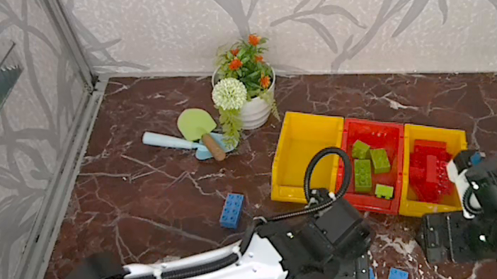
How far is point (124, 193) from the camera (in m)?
1.037
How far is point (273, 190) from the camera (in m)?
0.987
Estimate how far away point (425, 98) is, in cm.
119.8
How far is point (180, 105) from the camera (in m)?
1.179
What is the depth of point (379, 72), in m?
1.244
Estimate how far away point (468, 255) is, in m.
0.690
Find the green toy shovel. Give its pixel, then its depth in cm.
(195, 125), 113.5 cm
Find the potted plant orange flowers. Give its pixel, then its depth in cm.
(243, 88), 100.8 cm
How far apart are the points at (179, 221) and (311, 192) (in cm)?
34.3
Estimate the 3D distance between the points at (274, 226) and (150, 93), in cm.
69.3
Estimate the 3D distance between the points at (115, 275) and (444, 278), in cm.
62.5
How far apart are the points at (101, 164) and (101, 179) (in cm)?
3.5
